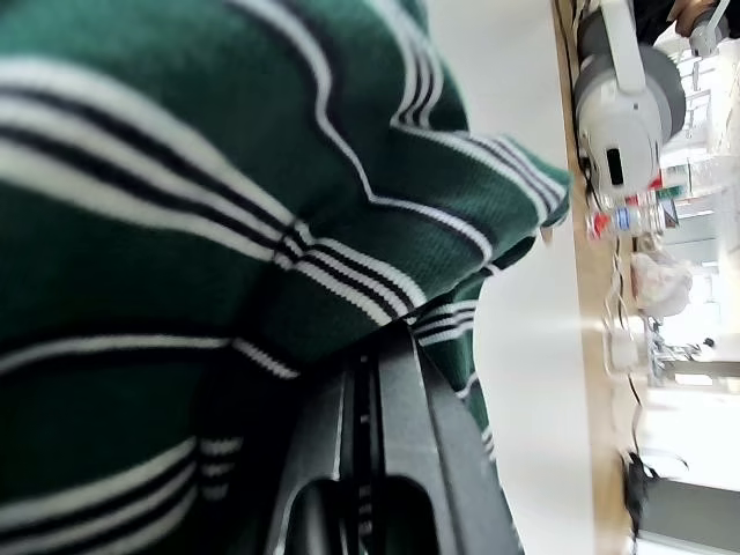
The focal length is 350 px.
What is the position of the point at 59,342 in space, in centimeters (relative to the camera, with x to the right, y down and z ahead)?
(-4.6, 0.7, 5.3)

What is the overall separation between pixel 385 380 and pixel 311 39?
0.215 ft

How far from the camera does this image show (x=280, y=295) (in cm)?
7.1

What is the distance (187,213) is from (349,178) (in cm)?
3.4

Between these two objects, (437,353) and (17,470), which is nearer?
(17,470)

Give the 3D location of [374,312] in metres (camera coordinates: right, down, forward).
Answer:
(0.001, 0.003, 0.073)

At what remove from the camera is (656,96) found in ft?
1.36

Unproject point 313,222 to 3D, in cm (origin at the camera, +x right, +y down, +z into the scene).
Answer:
(-1.2, -1.6, 7.5)

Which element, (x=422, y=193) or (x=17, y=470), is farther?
(x=422, y=193)

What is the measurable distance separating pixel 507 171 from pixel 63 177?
0.08 m

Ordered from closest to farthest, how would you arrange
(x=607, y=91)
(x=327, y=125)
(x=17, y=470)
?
(x=17, y=470) → (x=327, y=125) → (x=607, y=91)

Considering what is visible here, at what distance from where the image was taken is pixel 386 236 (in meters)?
0.07

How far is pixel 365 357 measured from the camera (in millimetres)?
72

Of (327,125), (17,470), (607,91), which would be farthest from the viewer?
(607,91)

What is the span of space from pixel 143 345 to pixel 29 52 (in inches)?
1.76

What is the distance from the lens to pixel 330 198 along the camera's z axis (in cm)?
7.6

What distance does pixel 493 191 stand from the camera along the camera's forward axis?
0.08 meters

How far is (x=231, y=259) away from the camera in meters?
0.07

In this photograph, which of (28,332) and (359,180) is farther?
(359,180)

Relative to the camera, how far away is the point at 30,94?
0.05 m

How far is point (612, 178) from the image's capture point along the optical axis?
469mm

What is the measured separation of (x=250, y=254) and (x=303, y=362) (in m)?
0.02
